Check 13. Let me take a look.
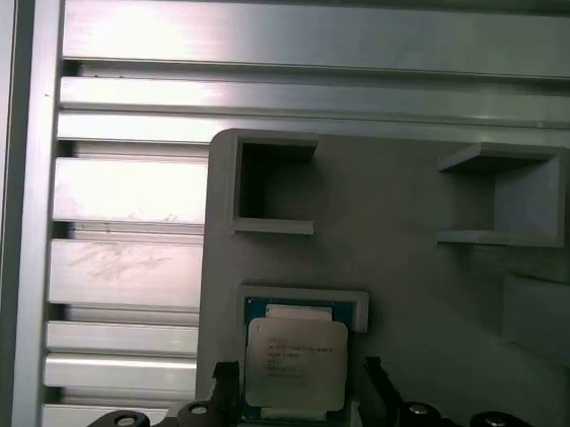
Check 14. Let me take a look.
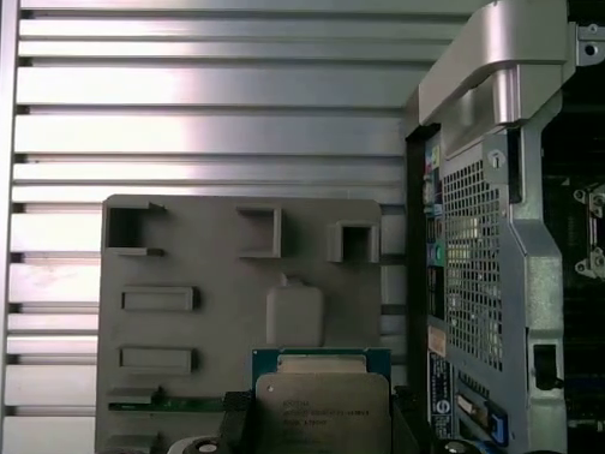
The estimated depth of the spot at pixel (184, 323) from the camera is 36.7 cm.
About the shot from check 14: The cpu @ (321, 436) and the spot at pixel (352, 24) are 33.8 cm apart.
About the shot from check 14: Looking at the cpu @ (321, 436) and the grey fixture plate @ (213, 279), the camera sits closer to the cpu.
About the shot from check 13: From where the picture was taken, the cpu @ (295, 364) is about 17.0 cm away.
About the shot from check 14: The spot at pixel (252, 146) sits 38.4 cm from the camera.
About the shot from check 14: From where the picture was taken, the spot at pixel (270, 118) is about 38.6 cm away.
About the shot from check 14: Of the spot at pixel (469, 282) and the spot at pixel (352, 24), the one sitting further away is the spot at pixel (352, 24).
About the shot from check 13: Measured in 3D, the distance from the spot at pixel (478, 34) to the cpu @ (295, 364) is 18.0 cm.
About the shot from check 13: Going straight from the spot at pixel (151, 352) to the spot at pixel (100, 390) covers 3.1 cm.
